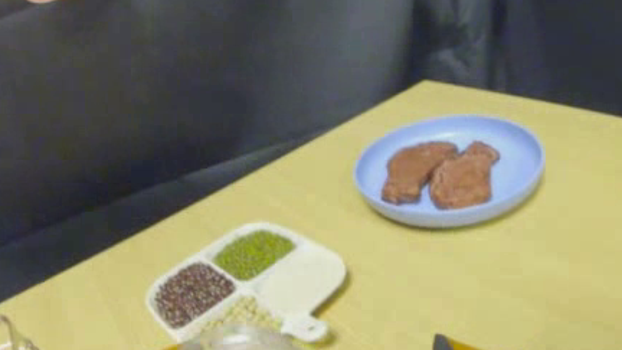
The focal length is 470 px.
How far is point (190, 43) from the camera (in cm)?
62.0
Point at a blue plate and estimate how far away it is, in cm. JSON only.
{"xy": [452, 128], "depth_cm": 55.1}
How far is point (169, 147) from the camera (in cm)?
64.4
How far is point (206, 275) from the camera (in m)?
0.382
